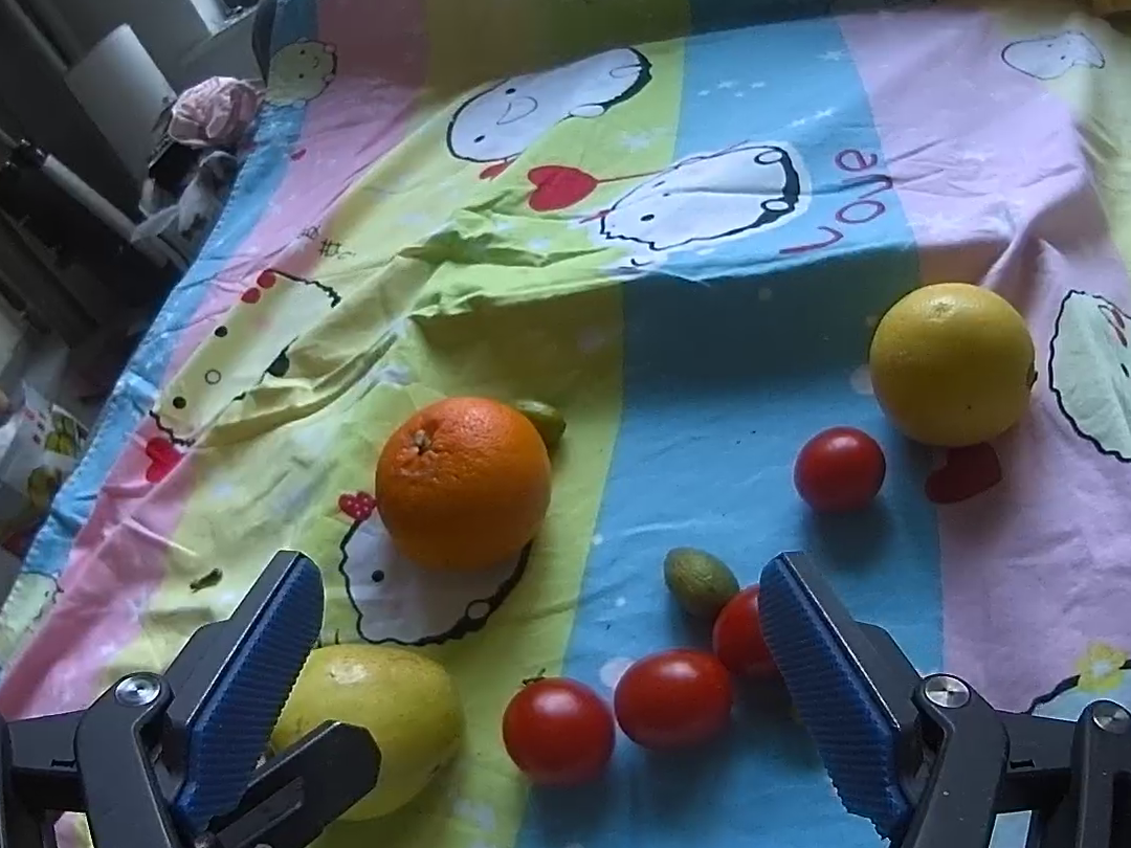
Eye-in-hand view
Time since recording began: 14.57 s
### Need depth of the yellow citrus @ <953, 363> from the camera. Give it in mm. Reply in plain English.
In this image, the depth of the yellow citrus @ <953, 363> is roughly 163 mm.

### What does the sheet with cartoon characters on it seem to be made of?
Woven fabric

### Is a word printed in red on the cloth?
Yes, it is.

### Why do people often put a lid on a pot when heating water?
A lid traps heat so the water boils sooner.

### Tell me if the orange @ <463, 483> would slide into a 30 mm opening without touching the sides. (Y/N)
N

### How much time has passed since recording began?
14.57 s

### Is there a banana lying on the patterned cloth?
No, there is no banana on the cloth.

